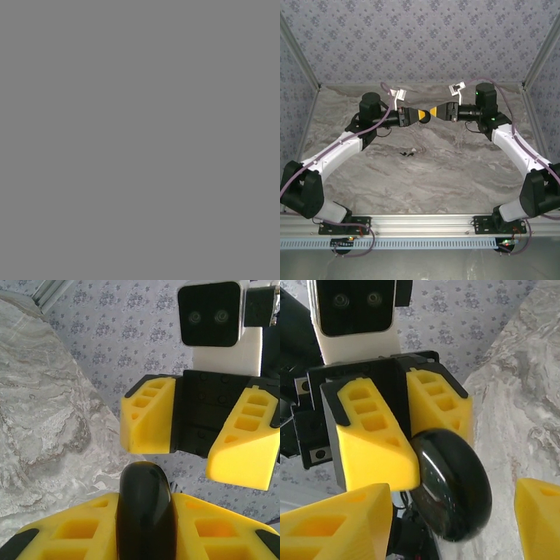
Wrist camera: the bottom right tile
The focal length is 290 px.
The gap from the gripper tips to the disc at x=452, y=487 is around 1.2 cm.
